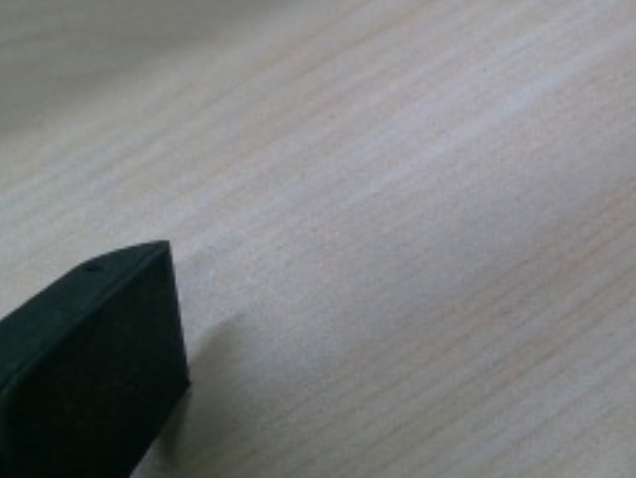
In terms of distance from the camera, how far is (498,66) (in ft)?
0.537

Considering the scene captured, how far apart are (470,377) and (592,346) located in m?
0.028

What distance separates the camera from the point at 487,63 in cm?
16.4

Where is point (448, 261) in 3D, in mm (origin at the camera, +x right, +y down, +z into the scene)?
(31, 5, 143)

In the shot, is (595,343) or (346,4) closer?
(595,343)

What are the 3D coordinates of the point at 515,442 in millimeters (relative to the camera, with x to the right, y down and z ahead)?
(41, 43, 124)

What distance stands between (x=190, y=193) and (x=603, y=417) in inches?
4.35

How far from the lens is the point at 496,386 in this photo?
12.9 cm

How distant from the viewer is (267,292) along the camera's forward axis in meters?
0.147

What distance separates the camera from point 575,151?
149mm

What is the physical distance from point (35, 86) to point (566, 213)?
146 millimetres

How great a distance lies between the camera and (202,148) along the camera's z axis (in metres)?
0.164

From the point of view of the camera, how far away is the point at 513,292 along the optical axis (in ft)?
0.450

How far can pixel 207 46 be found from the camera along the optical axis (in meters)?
0.178

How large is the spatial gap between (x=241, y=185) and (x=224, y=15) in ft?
0.184

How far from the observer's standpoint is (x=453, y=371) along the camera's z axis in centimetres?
13.2

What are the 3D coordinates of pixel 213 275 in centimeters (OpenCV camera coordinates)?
(-2.4, 0.9, 15.0)

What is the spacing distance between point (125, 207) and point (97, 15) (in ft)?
0.216

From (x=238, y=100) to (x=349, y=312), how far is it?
0.067 metres
